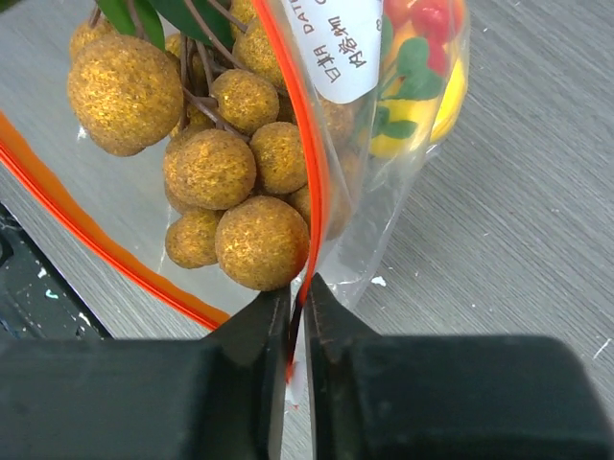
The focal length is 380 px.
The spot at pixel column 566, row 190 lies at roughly 25.7 centimeters from the camera.
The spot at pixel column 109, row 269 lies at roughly 31.6 centimeters from the camera.
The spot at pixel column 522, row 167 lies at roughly 26.2 centimeters from the camera.
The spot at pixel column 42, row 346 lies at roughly 3.5 centimeters from the camera.
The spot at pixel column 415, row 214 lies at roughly 27.4 centimeters from the camera.
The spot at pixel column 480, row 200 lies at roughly 26.6 centimeters from the camera.
